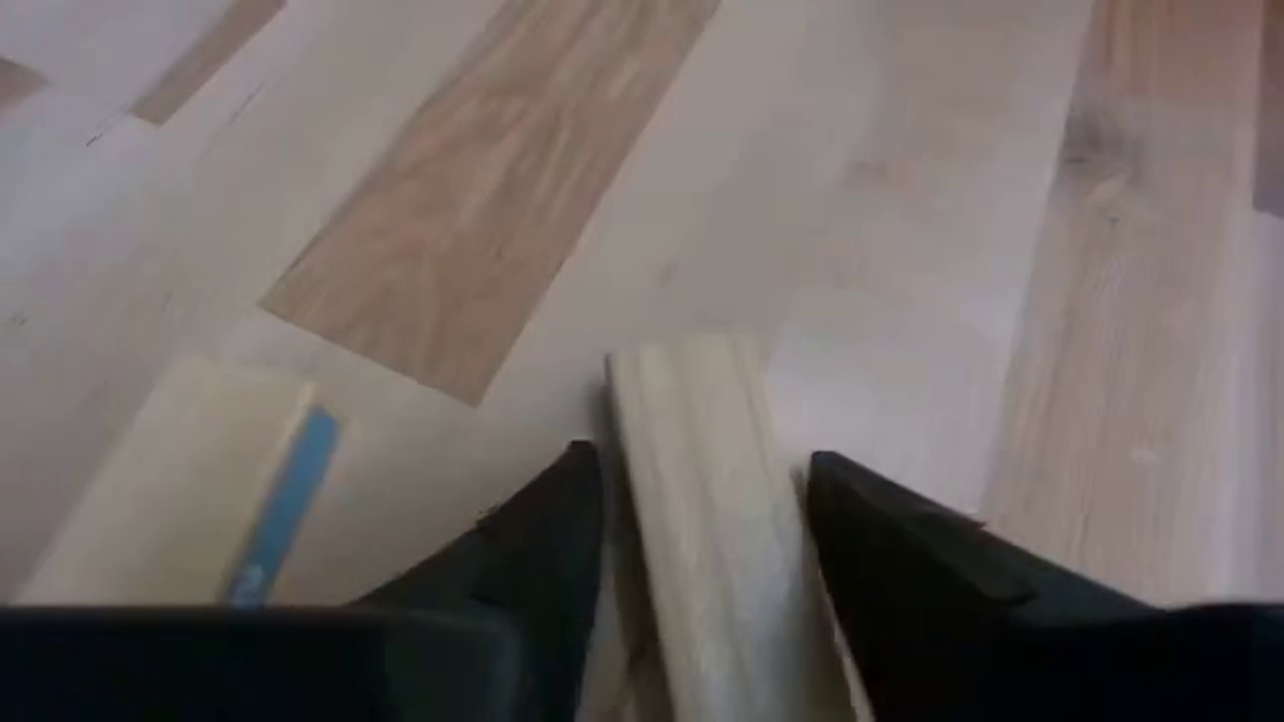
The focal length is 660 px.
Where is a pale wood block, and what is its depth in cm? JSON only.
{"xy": [703, 482], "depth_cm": 8.9}
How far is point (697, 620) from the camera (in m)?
0.08
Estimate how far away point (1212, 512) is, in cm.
11.3
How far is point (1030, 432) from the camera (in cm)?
11.6
